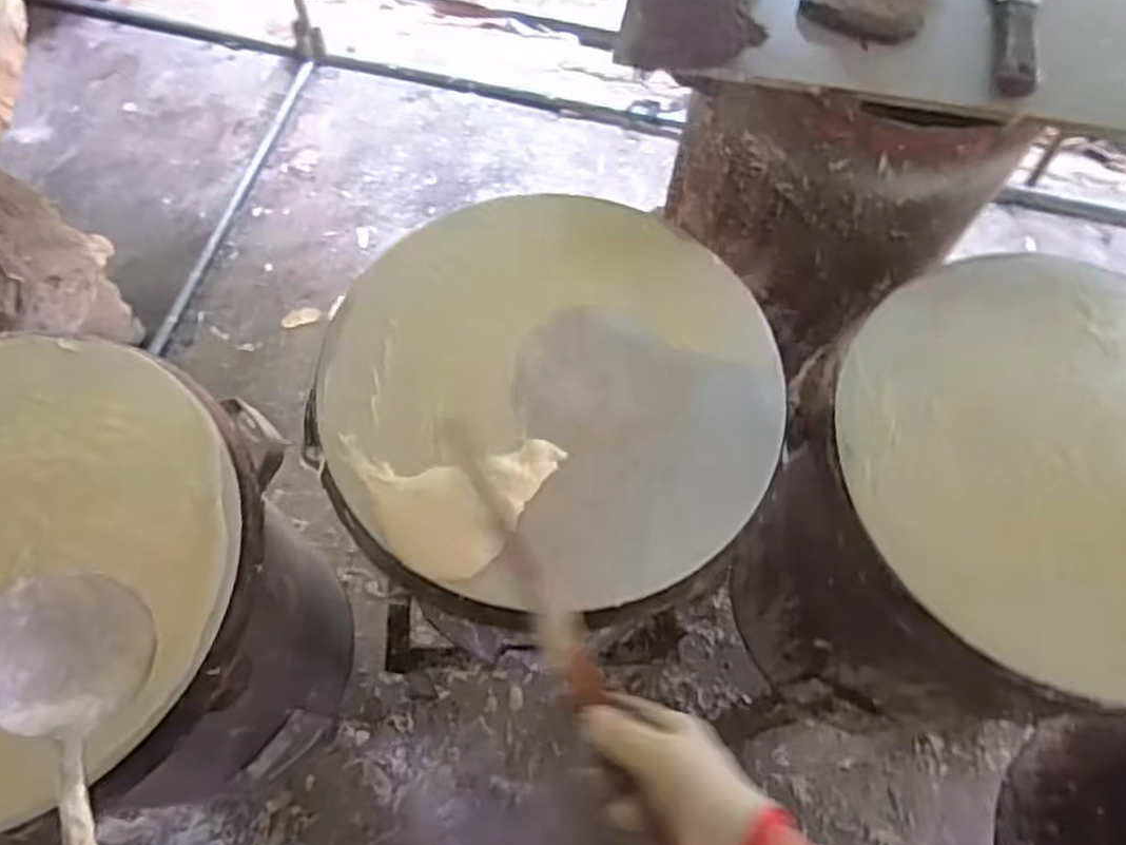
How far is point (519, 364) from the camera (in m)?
0.657
